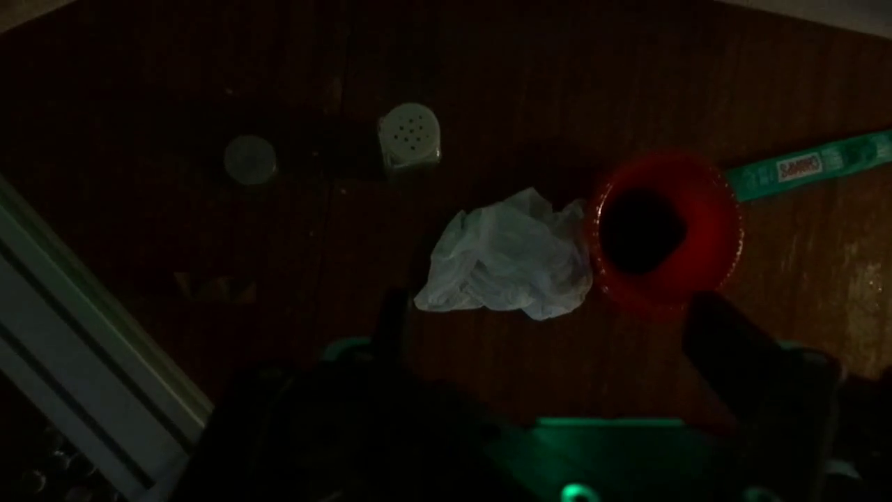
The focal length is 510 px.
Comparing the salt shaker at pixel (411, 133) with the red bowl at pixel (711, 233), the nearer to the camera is the salt shaker.
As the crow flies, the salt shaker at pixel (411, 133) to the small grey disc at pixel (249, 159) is 6 inches.
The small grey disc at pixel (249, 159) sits 17 inches from the camera.
